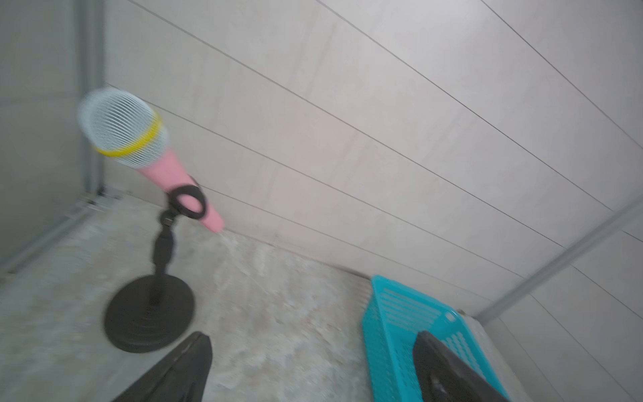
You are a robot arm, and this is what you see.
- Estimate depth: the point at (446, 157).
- The point at (446, 157) sits about 49.8 cm away.
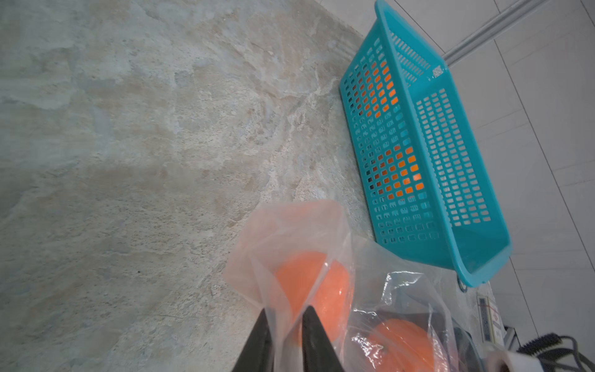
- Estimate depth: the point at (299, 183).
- The point at (299, 183) sits about 25.1 cm away.
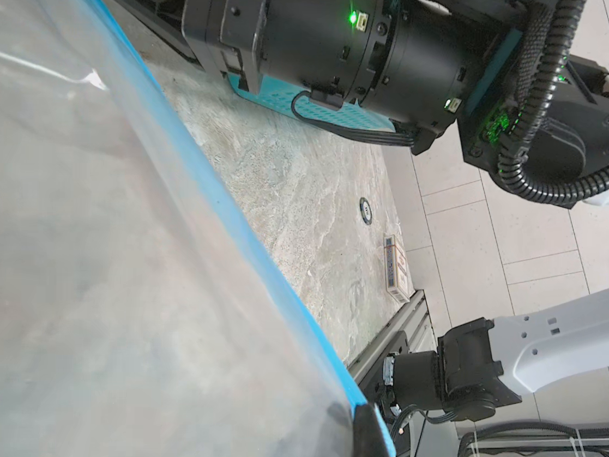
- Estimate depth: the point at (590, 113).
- The point at (590, 113) sits about 15.8 cm away.
